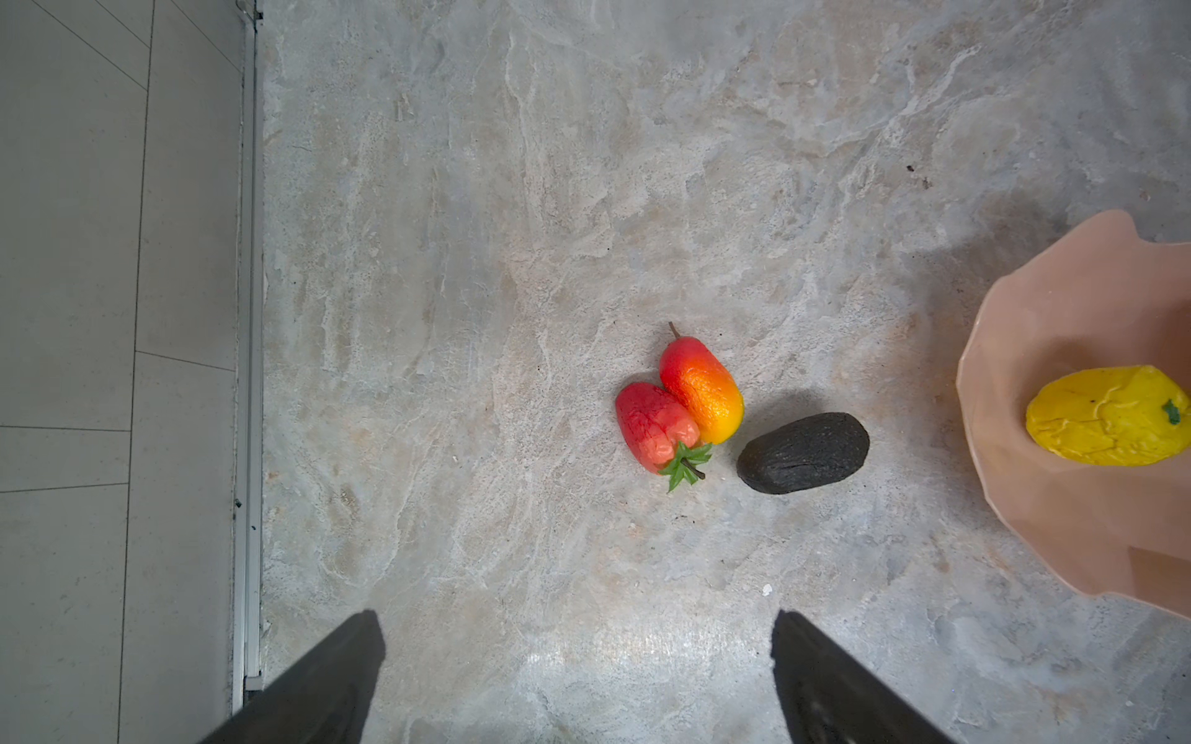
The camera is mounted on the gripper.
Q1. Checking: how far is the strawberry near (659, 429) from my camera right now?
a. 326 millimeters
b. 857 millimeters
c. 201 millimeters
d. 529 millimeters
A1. a.

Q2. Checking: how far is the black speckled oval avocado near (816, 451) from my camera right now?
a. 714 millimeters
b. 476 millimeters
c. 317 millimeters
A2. c.

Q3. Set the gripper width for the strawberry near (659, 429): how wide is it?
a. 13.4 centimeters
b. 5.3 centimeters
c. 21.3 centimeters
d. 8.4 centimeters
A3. b.

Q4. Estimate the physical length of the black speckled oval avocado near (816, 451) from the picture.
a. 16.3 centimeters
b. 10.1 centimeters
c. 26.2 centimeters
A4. b.

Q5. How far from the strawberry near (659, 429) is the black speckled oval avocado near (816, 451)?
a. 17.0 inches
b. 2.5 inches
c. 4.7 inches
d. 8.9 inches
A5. c.

